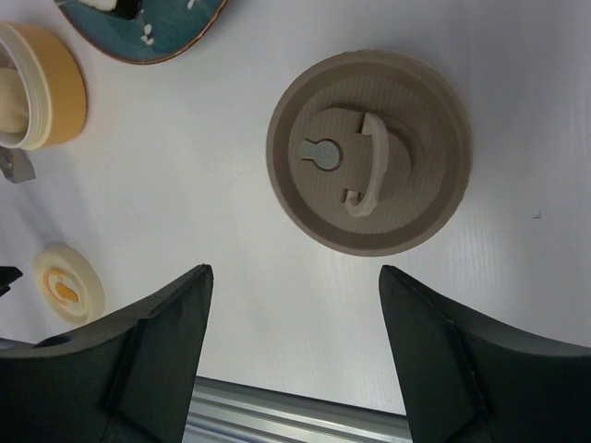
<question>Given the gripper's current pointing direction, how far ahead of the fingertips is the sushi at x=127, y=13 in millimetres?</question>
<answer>About 227 mm along the axis.</answer>
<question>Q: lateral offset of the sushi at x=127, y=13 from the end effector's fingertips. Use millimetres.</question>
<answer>I'd say 132 mm left.</answer>
